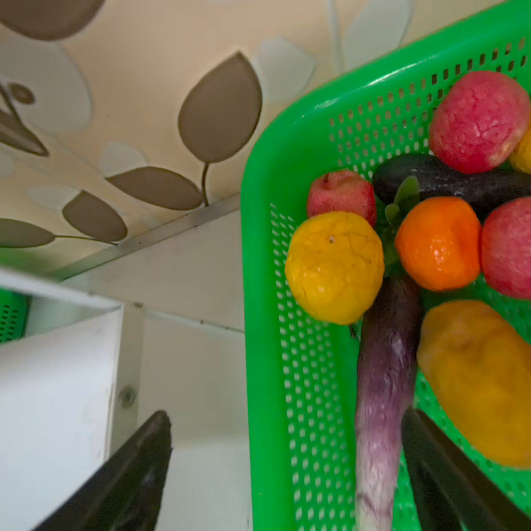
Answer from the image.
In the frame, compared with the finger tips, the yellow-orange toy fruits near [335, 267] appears higher.
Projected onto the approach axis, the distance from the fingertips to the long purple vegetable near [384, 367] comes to 0.08 m.
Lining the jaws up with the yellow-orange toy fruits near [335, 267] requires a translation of 0.03 m to the right and 0.00 m up.
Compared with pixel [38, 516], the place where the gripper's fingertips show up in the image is higher.
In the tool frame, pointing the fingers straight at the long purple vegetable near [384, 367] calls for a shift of 0.06 m to the right and 0.06 m down.
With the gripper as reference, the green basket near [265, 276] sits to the left.
